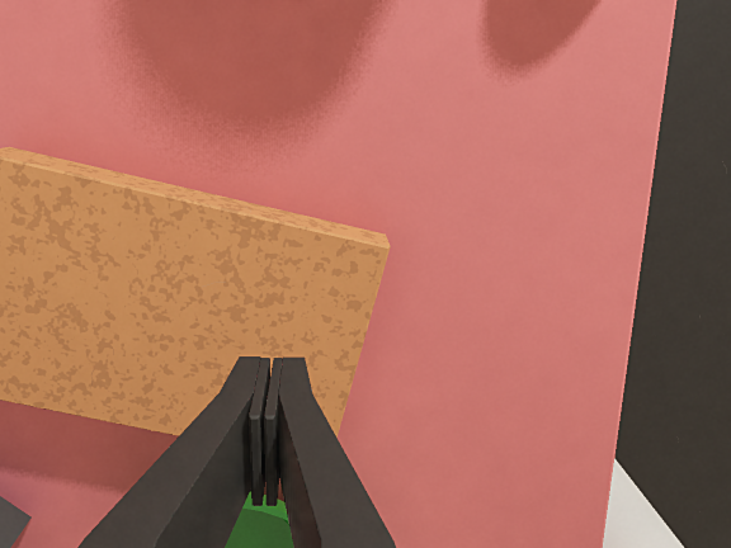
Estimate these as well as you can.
The sideways correction needed to align the end effector with the box at (155, 292) is 50 mm to the left.
The in-plane displacement between the gripper axis and the spot at (409, 175) amounts to 45 mm to the right and 34 mm up.
Along the gripper's pointing direction, the box at (155, 292) lies ahead of the fingertips by 86 mm.
To line the gripper up with the spot at (552, 541), it should move 121 mm to the right and 137 mm down.
Projected onto the approach axis, the distance from the fingertips to the spot at (258, 283) comes to 85 mm.
With the gripper as reference, the spot at (258, 283) sits to the left.
